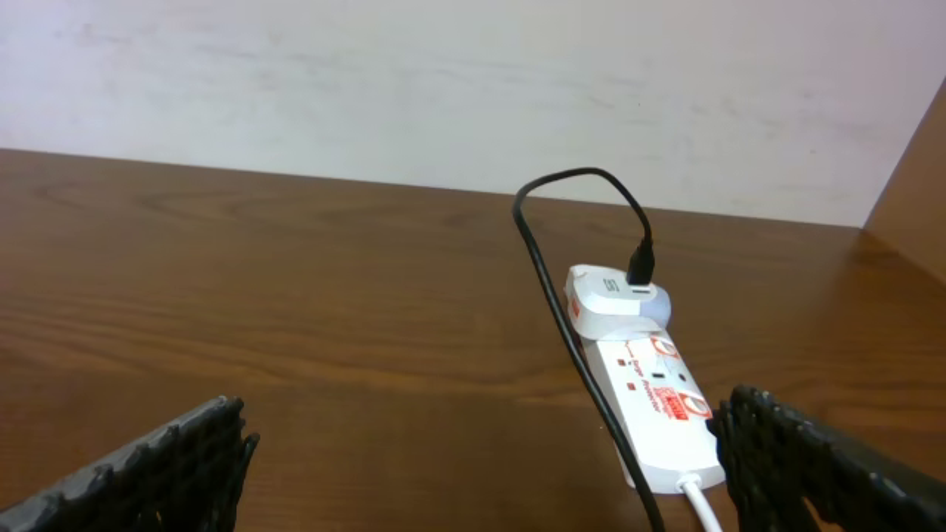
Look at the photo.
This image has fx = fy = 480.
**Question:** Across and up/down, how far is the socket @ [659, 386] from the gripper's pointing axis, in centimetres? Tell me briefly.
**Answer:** You'd move 12.6 centimetres to the right and 13.4 centimetres down.

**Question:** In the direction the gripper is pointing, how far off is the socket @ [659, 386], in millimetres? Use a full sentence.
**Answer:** Along the gripper's pointing direction, the socket @ [659, 386] lies ahead of the fingertips by 184 millimetres.

